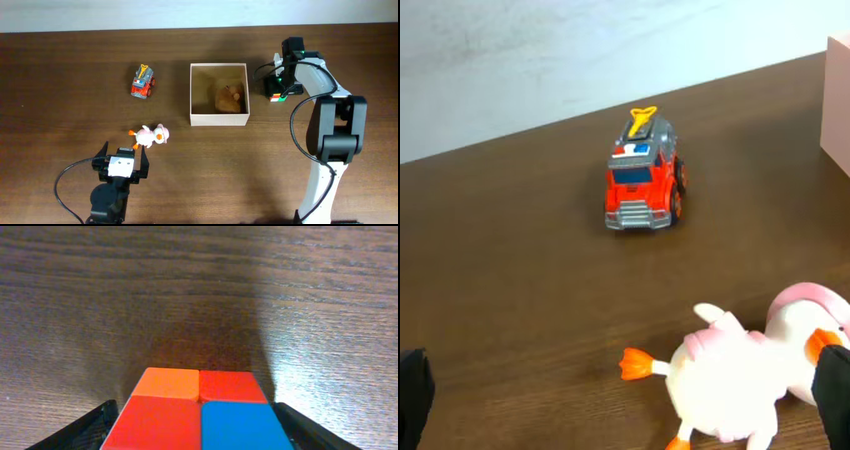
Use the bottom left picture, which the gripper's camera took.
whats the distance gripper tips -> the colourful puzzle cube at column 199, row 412 The gap is 3.4 cm.
